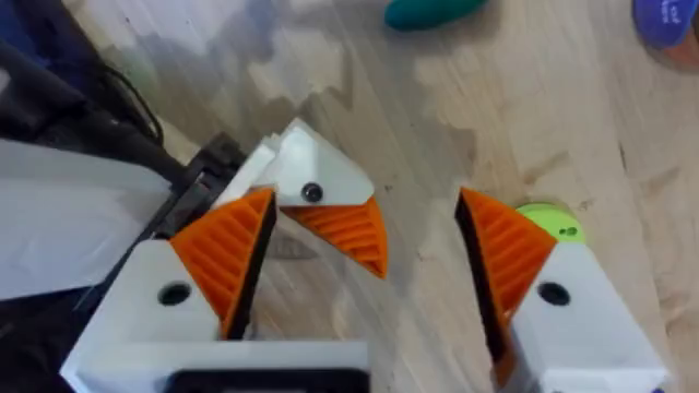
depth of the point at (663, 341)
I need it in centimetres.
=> 45.1cm
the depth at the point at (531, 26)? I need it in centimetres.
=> 32.6cm
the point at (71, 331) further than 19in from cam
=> Yep
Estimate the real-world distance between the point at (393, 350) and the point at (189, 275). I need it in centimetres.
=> 38.1cm
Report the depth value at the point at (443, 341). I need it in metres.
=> 0.451m
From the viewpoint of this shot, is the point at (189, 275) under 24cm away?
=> Yep
